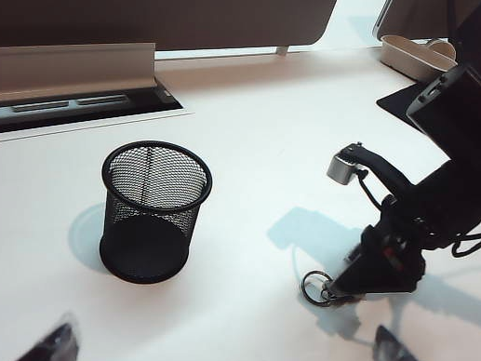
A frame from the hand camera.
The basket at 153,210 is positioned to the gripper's left.
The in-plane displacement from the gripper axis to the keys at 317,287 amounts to 63 millimeters to the right and 235 millimeters down.
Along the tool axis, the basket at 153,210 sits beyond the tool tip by 205 millimeters.
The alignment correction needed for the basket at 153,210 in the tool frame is 77 millimeters to the left and 104 millimeters down.
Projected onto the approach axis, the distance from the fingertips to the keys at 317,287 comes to 258 millimeters.
